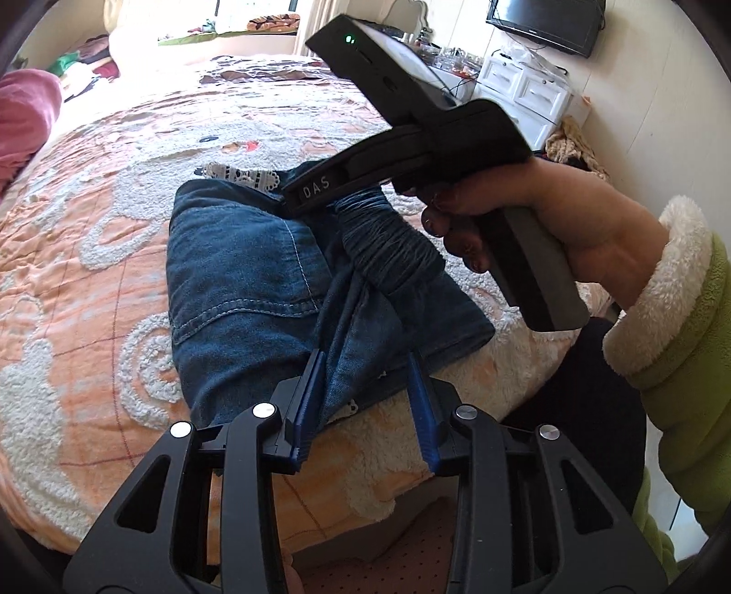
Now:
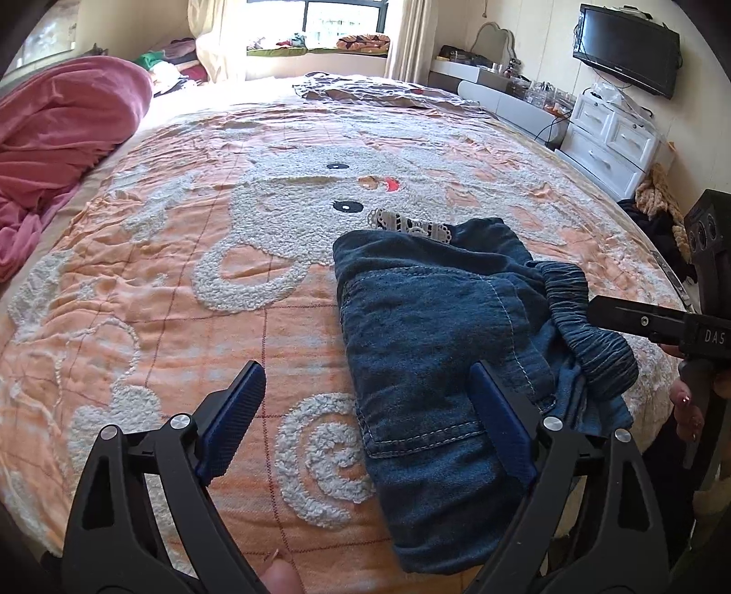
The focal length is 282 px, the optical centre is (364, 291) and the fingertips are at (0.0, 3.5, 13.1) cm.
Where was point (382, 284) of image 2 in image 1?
[196, 215]
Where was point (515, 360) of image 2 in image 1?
[296, 260]
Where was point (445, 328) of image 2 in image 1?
[230, 234]
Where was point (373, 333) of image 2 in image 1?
[181, 247]
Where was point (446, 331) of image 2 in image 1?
[230, 236]
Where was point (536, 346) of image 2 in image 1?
[319, 250]
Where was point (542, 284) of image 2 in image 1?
[334, 206]
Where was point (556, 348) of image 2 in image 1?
[339, 254]
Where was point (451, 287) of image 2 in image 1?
[249, 215]
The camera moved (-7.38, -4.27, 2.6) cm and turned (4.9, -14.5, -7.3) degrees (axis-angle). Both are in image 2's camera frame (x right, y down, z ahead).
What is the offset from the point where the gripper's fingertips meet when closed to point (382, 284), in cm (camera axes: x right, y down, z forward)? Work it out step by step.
Match in image 1: (196, 215)
Lens distortion: too large to triangulate
Depth by eye: about 15.0 cm
Right of the camera = (x - centre x) * depth / focal length = (382 - 364) * 15.0 / 282 = 1.0 cm
Down from the camera = (y - centre y) * depth / focal length = (284 - 291) * 15.0 / 282 = -0.4 cm
From the fingertips = (right, down, depth) - fingertips = (1.0, -0.4, 15.0) - (0.0, 3.5, 13.1) = (1.0, -3.9, 1.9) cm
Between the fingers? no
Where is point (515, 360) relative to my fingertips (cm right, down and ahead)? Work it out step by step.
Match in image 1: (296, 260)
Lens distortion: too large to triangulate
Depth by eye: about 11.6 cm
Right of the camera: about 7.0 cm
Down from the camera: about 3.2 cm
From the fingertips = (right, down, depth) - fingertips = (7.0, 3.2, 11.6) - (0.0, 3.5, 13.1) = (7.0, -0.3, -1.5) cm
Between the fingers? no
